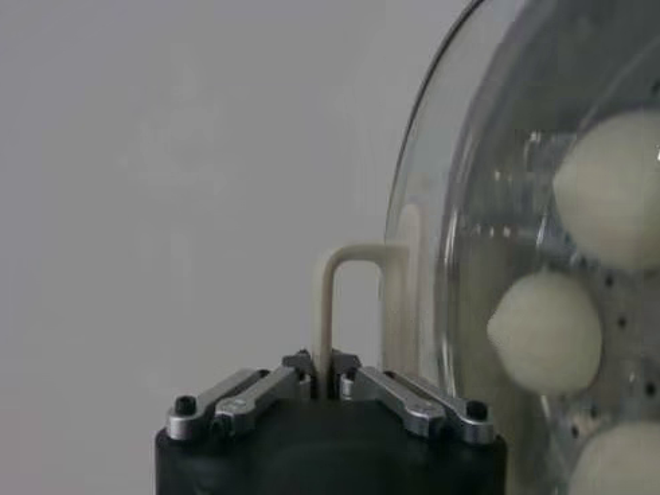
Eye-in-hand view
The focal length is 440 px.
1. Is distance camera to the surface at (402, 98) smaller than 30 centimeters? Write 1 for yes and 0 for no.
0
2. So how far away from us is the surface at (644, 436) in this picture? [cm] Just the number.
20.2
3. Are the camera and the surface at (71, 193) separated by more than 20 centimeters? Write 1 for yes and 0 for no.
1
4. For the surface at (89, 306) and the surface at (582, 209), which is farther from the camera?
surface at (89, 306)
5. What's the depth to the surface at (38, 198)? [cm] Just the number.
47.9
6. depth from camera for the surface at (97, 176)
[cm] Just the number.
49.2
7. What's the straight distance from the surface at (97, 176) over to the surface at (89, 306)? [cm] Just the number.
14.9
